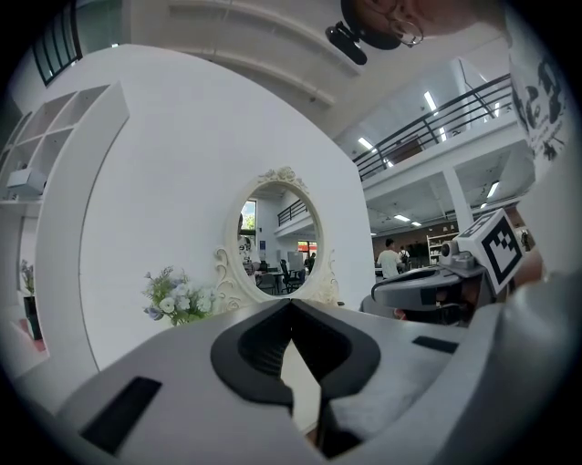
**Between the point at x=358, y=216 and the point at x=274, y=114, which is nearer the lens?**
the point at x=274, y=114

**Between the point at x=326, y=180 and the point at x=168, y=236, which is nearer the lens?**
the point at x=168, y=236

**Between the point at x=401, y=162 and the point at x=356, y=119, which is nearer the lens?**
the point at x=401, y=162

